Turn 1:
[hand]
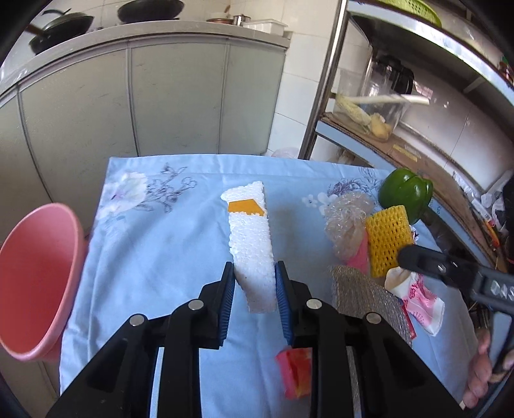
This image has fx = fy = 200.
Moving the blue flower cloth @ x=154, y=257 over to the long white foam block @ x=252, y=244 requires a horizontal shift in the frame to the right.
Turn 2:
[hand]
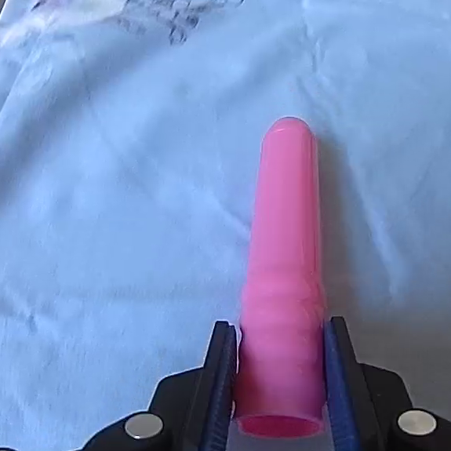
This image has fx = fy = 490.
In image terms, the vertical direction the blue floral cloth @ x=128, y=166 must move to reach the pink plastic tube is down.
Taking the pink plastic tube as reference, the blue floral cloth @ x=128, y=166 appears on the left side in the photo.
